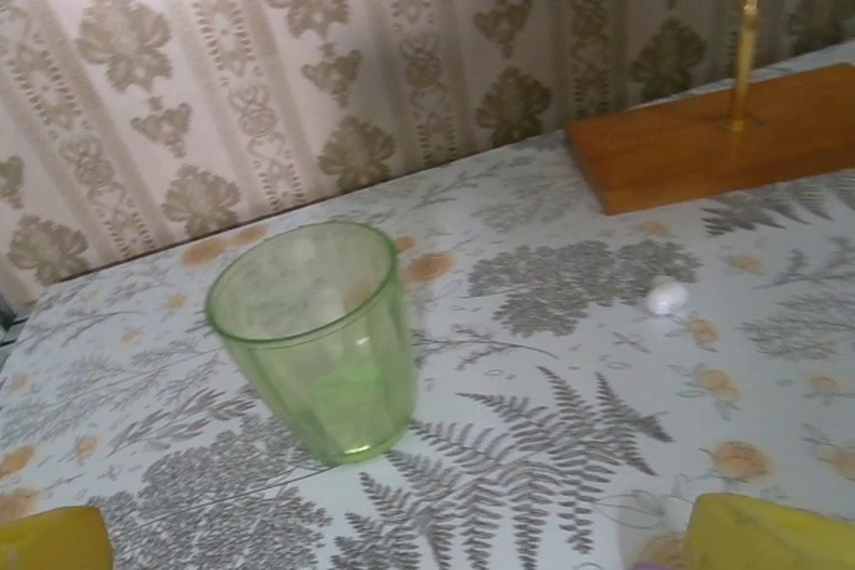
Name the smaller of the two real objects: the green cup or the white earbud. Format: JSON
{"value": "white earbud"}

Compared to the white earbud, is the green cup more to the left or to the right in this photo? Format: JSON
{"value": "left"}

